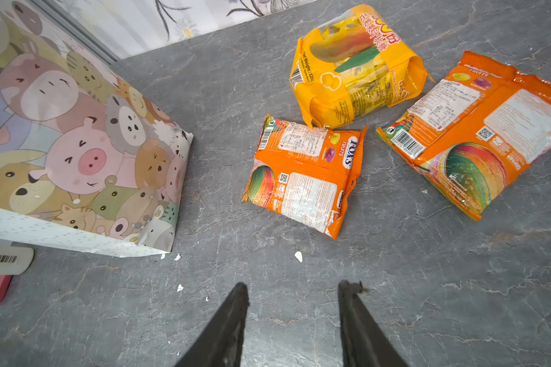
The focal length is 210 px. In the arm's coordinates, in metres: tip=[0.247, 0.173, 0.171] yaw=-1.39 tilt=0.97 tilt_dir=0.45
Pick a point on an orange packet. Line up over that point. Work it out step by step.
Orange packet: at (306, 169)
Where the gripper would land: (340, 287)
Offset right in the image ~ -0.024 m
Offset up in the image ~ 0.125 m
Image right, in the arm's axes = (cos(yaw), sin(yaw)) = (cos(-1.39), sin(-1.39)) = (0.180, -0.984)
Image up, in the arm's axes = (-sin(yaw), cos(yaw)) = (0.984, 0.180)
Move = offset right * image right + offset up * image up = -0.024 * (0.180, -0.984) + 0.125 * (0.984, 0.180) = (0.119, 0.046) m
Goal = tip + move = (0.247, 0.173) + (0.119, 0.046) = (0.366, 0.219) m
Distance to move = sqrt(0.119**2 + 0.046**2) = 0.128 m
Lined up to begin with (within 0.02 m)? 0.128 >= 0.02, so no
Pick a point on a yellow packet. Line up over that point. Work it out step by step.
Yellow packet: at (357, 70)
Where the gripper would land: (340, 287)
Offset right in the image ~ 0.055 m
Offset up in the image ~ 0.226 m
Image right, in the arm's axes = (cos(yaw), sin(yaw)) = (cos(-1.39), sin(-1.39)) = (0.180, -0.984)
Image up, in the arm's axes = (-sin(yaw), cos(yaw)) = (0.984, 0.180)
Move = offset right * image right + offset up * image up = 0.055 * (0.180, -0.984) + 0.226 * (0.984, 0.180) = (0.232, -0.013) m
Goal = tip + move = (0.247, 0.173) + (0.232, -0.013) = (0.479, 0.160) m
Distance to move = sqrt(0.232**2 + (-0.013)**2) = 0.232 m
Lined up to begin with (within 0.02 m)? 0.232 >= 0.02, so no
